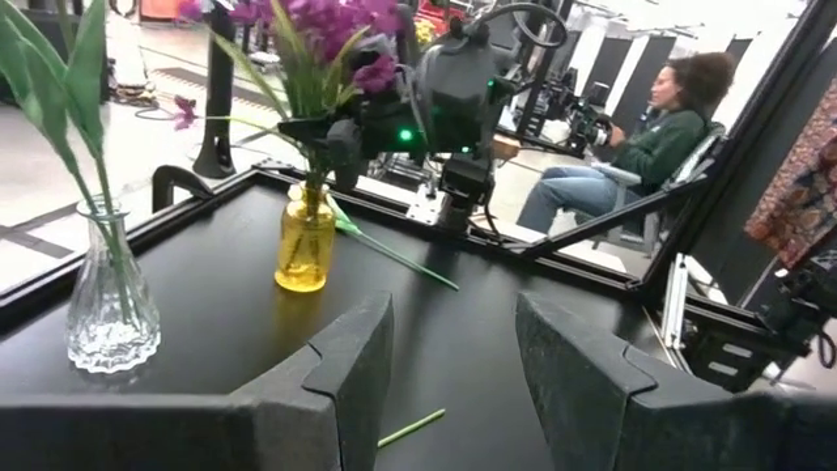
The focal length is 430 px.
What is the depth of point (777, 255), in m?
2.536
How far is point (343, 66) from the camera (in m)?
0.383
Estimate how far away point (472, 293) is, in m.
0.617
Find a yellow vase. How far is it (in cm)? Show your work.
Pixel: (306, 241)
Endpoints: (282, 235), (333, 241)
Apparent size = √((333 − 282)² + (241 − 235)²) = 51 px
Real size ≈ 5.8 cm
Distance from the camera = focal length × real size ÷ apparent size = 430 × 5.8 ÷ 51 = 48.9 cm
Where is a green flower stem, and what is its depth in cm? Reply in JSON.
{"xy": [437, 414], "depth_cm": 40.9}
